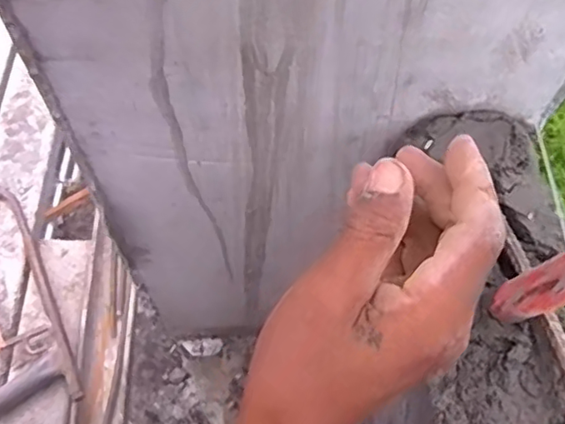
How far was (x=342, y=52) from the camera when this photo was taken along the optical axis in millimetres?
407

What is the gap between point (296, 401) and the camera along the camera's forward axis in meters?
0.238

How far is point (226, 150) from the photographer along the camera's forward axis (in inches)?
20.32

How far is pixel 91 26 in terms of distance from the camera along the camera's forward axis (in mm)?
393

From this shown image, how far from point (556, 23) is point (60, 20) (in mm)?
341

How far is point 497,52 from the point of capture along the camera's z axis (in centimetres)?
41.8

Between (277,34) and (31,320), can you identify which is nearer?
(277,34)

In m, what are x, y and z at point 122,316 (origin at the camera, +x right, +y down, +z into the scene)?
(-0.283, 0.183, 1.040)

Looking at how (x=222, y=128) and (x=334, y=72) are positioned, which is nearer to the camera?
(x=334, y=72)

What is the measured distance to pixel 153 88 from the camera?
0.441 metres

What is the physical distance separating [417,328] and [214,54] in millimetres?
259

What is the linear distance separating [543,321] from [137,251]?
1.654 ft

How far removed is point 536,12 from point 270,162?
0.253m

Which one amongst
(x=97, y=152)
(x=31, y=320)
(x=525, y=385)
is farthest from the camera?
(x=31, y=320)

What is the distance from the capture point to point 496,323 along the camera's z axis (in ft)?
1.257

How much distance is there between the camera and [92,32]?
39.8 centimetres

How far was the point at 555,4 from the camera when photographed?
38.2cm

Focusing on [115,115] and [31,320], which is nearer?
[115,115]

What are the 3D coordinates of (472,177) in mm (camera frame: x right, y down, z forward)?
(82, -15, 248)

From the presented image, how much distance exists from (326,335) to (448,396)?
17.9cm

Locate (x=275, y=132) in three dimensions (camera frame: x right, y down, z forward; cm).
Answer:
(-0.6, -6.7, 49.0)

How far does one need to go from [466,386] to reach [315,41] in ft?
0.825

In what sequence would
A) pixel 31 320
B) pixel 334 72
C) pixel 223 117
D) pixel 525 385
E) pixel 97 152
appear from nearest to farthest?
pixel 525 385 < pixel 334 72 < pixel 223 117 < pixel 97 152 < pixel 31 320
